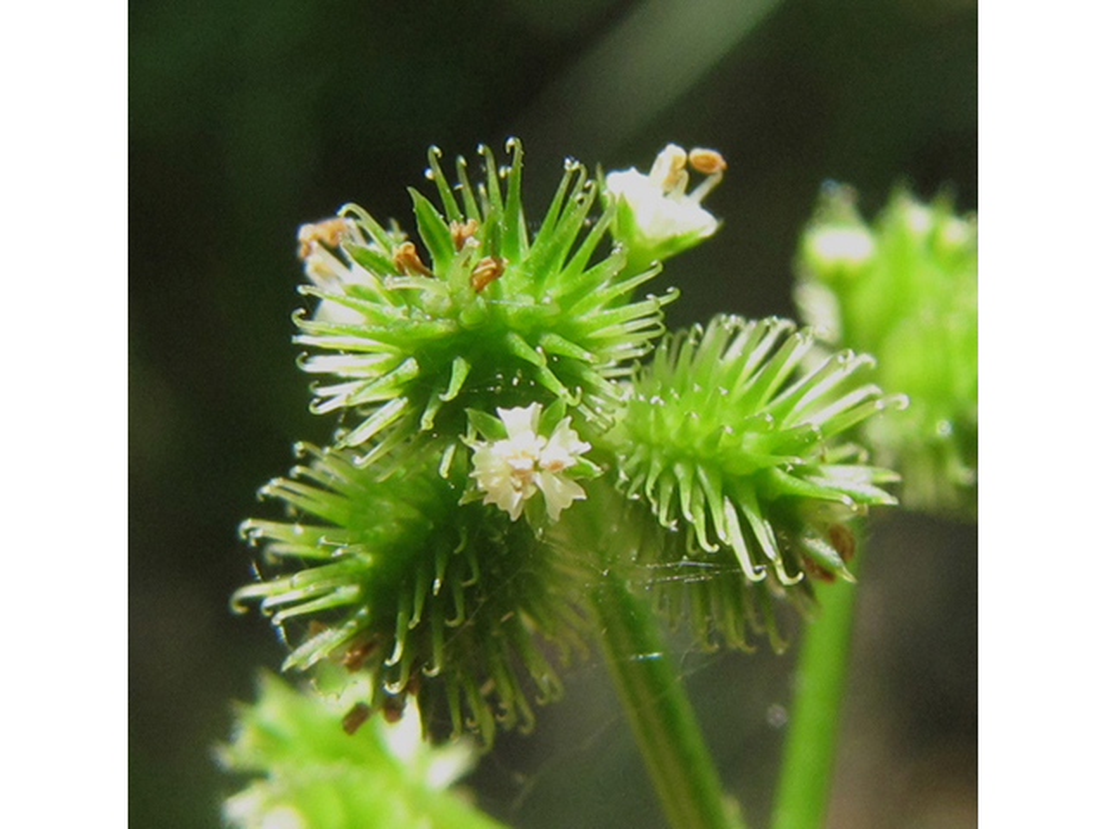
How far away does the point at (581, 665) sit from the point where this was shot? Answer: 27 millimetres
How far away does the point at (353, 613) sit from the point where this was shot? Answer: 26 millimetres
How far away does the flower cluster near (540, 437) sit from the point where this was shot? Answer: 24 millimetres
